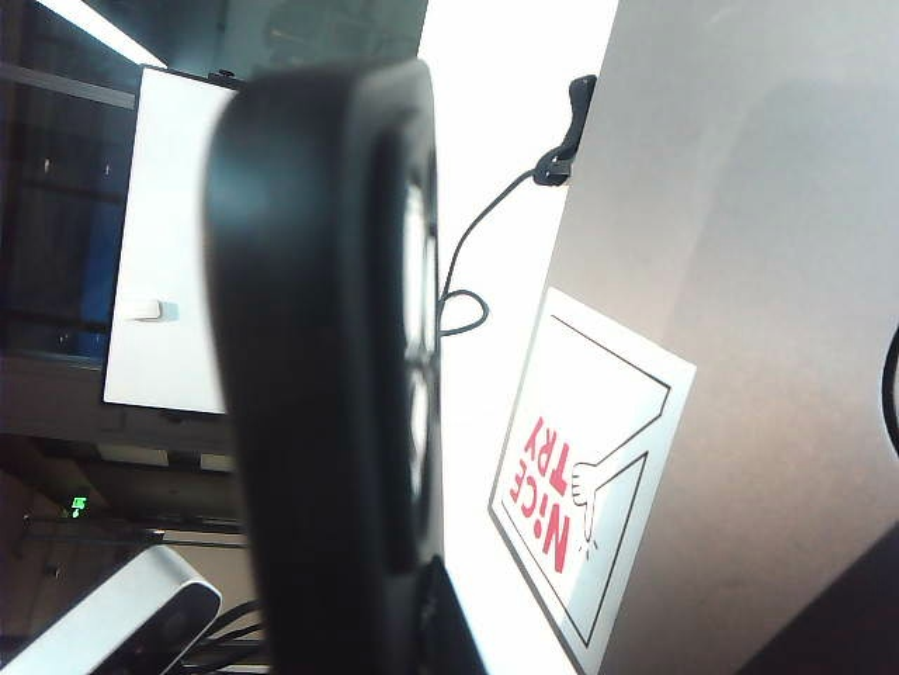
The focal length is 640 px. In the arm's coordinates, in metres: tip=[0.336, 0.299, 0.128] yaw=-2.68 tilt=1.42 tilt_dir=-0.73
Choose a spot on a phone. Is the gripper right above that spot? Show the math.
Phone: at (316, 353)
Spot straight below the gripper: (782, 631)
Gap right in the image ≈ 0.045 m, after correcting for the viewing angle (in raw pixels, the point is left of the landing spot)
Gap up in the image ≈ 0.008 m
Image right, in the arm's axes = (cos(yaw), sin(yaw)) = (cos(-2.68), sin(-2.68)) = (-0.895, -0.445)
Image up, in the arm's axes = (-sin(yaw), cos(yaw)) = (0.445, -0.895)
Move = gap right × image right + gap up × image up = 0.045 × (-0.895, -0.445) + 0.008 × (0.445, -0.895) = (-0.037, -0.027) m
Target = tip + move = (0.336, 0.299) + (-0.037, -0.027) = (0.299, 0.272) m
Length of the move = √((-0.037)² + (-0.027)²) = 0.046 m
Lined up (within 0.02 m)? 0.046 ≥ 0.02, so no
